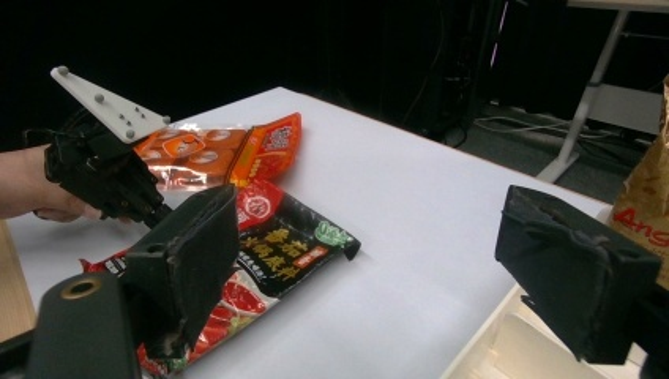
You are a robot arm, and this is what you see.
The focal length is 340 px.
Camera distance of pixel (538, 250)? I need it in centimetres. 8.0 centimetres.
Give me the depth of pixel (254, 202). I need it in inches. 15.2 inches.
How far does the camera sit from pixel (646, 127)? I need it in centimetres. 133.0 centimetres.
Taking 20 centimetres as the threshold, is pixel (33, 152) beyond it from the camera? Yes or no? Yes.
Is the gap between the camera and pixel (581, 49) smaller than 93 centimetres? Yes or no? No.
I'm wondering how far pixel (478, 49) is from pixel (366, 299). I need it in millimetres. 1463 millimetres.
